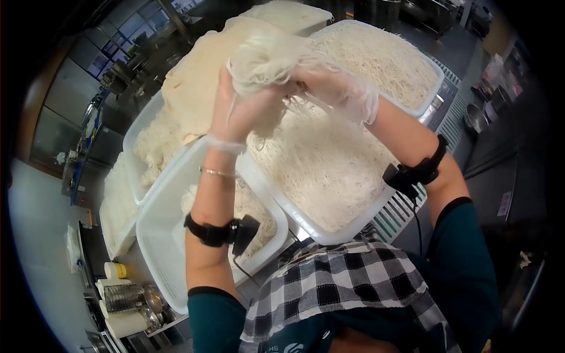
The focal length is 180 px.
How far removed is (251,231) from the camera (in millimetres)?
264

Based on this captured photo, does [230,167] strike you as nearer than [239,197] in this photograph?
Yes

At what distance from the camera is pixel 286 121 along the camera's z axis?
18.63 inches

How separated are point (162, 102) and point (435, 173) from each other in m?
1.076

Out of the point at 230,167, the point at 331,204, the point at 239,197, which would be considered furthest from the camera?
the point at 239,197

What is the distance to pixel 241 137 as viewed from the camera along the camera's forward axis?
205 millimetres

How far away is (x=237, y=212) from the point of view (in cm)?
57.1

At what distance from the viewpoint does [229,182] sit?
24.2 cm

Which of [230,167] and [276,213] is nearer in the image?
[230,167]

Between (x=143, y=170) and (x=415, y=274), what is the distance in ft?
3.268

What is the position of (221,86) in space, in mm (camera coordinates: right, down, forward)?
(-76, -117, 192)

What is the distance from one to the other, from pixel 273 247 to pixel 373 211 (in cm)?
25.9

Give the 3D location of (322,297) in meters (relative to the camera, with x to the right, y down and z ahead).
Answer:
(0.043, 0.130, 0.168)

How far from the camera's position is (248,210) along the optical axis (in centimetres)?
57.2

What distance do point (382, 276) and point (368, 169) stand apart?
11.14 inches

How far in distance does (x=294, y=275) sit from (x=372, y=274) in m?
0.108

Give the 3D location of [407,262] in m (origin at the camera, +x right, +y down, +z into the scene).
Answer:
(0.165, 0.110, 0.181)

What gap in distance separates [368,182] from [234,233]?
324 millimetres

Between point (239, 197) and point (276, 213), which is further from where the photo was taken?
point (239, 197)

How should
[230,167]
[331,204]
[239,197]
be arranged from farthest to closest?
[239,197] > [331,204] > [230,167]

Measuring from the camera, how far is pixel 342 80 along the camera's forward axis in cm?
17.7

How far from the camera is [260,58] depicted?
0.546 ft

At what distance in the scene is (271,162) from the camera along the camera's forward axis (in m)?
0.492
